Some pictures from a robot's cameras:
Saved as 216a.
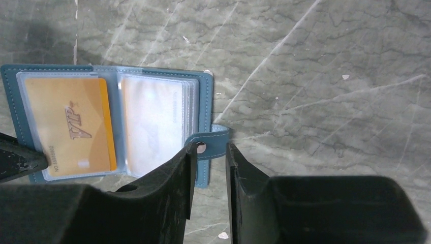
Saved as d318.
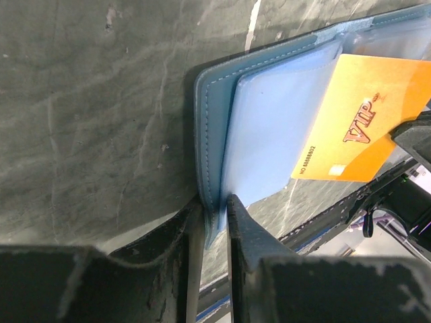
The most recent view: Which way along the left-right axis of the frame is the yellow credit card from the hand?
Right.
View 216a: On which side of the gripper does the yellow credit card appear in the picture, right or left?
Left.
